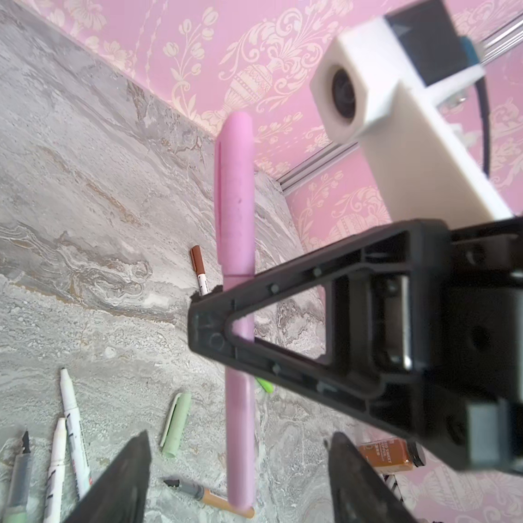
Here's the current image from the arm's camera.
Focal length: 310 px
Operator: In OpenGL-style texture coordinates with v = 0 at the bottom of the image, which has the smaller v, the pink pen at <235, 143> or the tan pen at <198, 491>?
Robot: the tan pen
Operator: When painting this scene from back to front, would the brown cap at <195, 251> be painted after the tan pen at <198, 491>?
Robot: no
